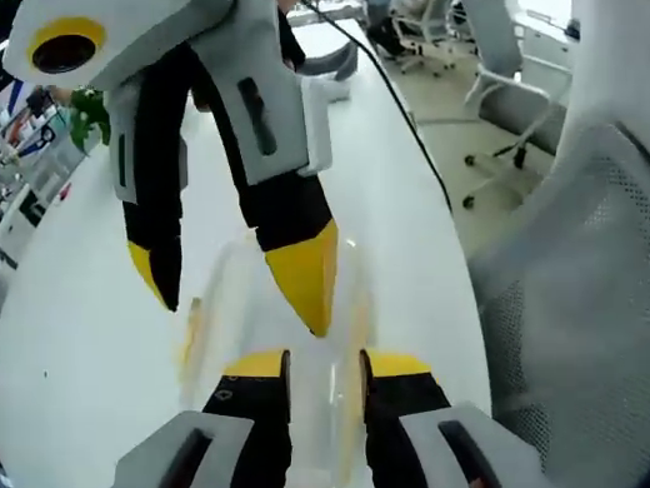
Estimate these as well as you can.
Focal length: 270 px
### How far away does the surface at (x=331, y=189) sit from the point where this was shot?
31 centimetres

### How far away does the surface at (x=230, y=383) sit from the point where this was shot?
8 centimetres

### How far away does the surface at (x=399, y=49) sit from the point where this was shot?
223 centimetres

